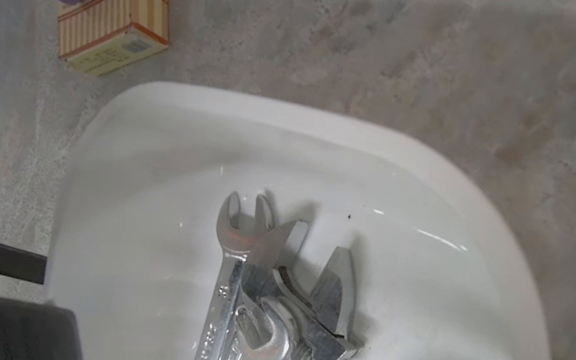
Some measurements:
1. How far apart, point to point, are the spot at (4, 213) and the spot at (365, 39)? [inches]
12.4 inches.
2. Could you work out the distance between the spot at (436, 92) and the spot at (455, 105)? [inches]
0.3 inches.
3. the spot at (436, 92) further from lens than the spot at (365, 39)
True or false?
False.
